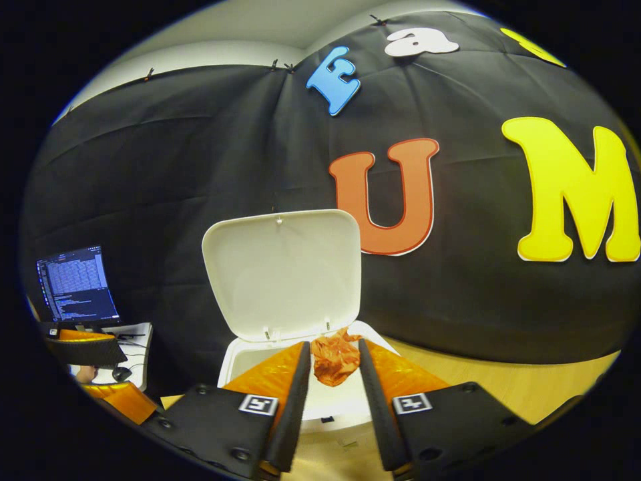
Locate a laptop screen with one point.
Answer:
(74, 284)

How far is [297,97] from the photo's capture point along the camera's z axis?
2.414ft

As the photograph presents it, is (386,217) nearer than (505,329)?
No

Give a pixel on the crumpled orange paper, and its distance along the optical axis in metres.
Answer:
(334, 360), 0.120 metres

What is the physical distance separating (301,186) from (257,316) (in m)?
0.603

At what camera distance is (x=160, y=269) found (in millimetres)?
726

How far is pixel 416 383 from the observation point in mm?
72

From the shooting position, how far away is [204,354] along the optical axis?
2.539 ft

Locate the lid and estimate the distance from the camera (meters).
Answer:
(281, 274), 0.252 meters

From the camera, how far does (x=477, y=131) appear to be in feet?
0.955

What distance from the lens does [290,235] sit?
24.8cm

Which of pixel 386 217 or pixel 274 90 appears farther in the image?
pixel 274 90

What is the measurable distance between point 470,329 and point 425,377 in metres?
0.427

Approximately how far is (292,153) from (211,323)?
0.818m

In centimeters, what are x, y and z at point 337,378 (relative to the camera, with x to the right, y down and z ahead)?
(0.9, 10.3, 11.4)

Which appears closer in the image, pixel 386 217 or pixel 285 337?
pixel 285 337

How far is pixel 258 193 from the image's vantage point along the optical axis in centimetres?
79.7

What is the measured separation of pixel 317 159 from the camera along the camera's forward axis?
680mm

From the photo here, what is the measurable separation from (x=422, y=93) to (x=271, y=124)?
682 mm

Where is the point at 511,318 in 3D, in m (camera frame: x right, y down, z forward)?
(0.389, 0.181, 0.280)
